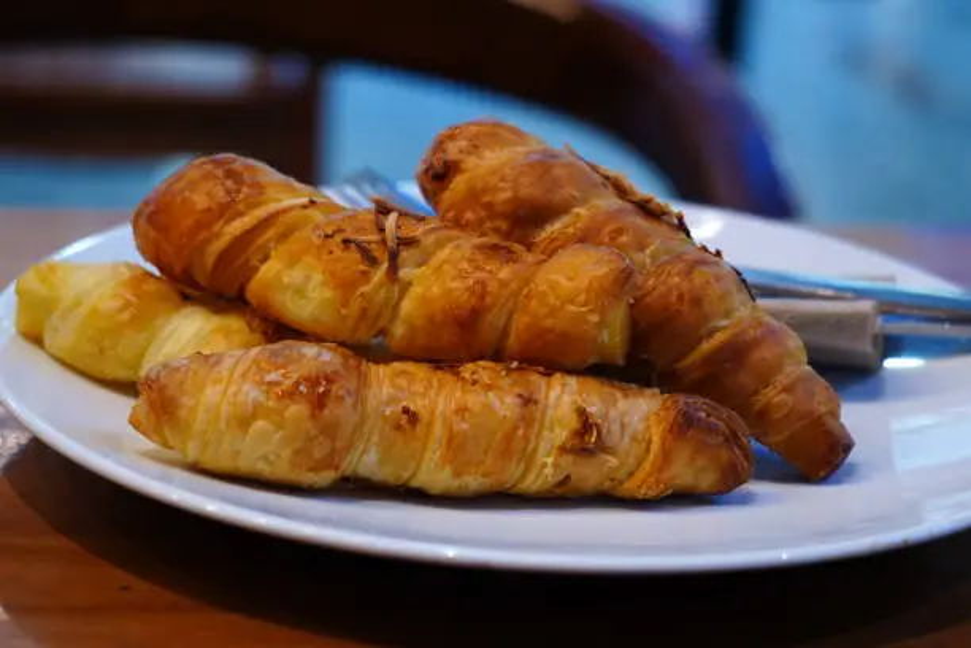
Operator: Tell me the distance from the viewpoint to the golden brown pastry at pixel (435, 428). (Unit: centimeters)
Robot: 43.7
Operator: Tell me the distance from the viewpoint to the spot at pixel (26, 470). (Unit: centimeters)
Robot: 47.3
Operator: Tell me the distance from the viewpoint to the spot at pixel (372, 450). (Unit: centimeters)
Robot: 43.6
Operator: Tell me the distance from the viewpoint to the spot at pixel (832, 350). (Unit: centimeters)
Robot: 54.0
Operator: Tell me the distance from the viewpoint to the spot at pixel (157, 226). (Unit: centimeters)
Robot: 48.3
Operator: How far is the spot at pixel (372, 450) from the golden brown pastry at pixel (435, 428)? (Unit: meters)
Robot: 0.015
